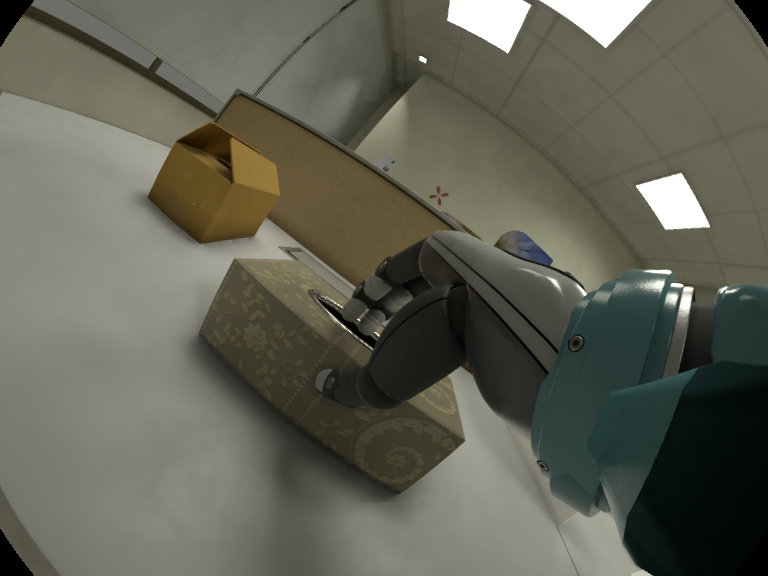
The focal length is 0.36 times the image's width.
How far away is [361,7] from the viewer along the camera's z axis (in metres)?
1.313

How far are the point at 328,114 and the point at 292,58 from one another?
93.0 centimetres

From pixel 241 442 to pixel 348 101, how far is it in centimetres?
301.0

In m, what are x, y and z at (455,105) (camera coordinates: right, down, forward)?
(0.750, -1.915, 2.356)

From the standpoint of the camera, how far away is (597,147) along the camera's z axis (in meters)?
1.609

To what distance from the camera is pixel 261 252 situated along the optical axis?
0.443m

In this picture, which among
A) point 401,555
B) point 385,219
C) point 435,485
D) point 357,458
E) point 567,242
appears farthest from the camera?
point 567,242

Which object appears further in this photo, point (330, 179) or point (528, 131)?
point (528, 131)

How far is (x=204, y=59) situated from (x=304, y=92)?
40.15 inches

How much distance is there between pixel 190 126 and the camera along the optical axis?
1.167 meters

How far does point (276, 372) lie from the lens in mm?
173

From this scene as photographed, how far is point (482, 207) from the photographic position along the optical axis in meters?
2.466

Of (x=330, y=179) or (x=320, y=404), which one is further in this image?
(x=330, y=179)

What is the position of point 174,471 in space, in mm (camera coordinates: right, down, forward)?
(-102, 90, 84)

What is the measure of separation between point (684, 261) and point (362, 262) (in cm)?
320.1

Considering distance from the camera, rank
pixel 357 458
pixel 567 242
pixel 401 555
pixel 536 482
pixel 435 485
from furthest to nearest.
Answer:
pixel 567 242, pixel 536 482, pixel 435 485, pixel 357 458, pixel 401 555

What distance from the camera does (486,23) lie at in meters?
1.219

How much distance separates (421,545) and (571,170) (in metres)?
3.133

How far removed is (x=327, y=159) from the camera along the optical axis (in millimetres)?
678

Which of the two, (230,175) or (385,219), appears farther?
(385,219)

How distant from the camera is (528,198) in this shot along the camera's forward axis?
2406 millimetres

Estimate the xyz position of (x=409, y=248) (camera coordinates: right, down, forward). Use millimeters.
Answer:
(15, -22, 154)

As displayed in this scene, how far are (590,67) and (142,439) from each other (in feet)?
7.564
